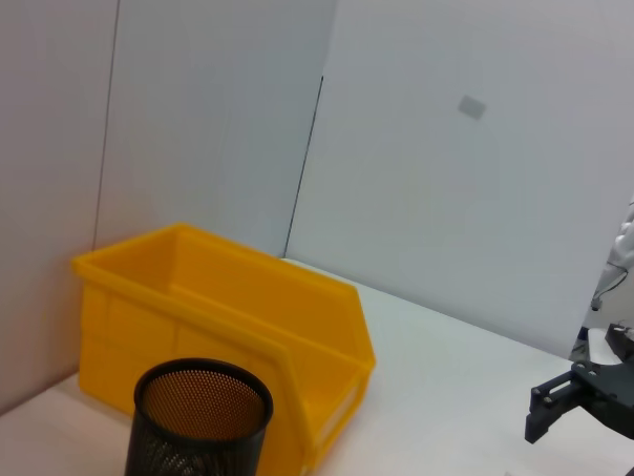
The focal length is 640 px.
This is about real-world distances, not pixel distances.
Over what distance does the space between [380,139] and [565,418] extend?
15.53 inches

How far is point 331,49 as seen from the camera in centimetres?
82.4

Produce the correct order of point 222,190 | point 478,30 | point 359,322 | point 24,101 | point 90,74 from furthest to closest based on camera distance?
1. point 478,30
2. point 222,190
3. point 359,322
4. point 90,74
5. point 24,101

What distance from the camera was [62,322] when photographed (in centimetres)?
51.7

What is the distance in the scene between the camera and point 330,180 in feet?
2.84

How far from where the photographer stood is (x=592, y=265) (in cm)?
78.4

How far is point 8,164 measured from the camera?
0.42 metres

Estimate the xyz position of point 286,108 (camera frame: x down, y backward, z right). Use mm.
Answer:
(-155, -768, -37)

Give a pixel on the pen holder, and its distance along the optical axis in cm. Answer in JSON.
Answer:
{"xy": [201, 426], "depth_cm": 42.6}

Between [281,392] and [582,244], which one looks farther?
[582,244]

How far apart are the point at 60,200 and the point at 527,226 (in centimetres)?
55.4

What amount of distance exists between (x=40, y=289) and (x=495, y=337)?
21.47 inches

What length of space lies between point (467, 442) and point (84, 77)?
1.444 feet

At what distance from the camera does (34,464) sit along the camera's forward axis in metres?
0.44

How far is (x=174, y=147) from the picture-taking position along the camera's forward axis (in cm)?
58.0

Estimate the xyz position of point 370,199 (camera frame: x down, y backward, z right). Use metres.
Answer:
(-0.052, -0.854, 0.071)

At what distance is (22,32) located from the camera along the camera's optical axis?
0.39 meters

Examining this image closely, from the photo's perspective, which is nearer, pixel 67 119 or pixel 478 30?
pixel 67 119

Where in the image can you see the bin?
[222, 310]
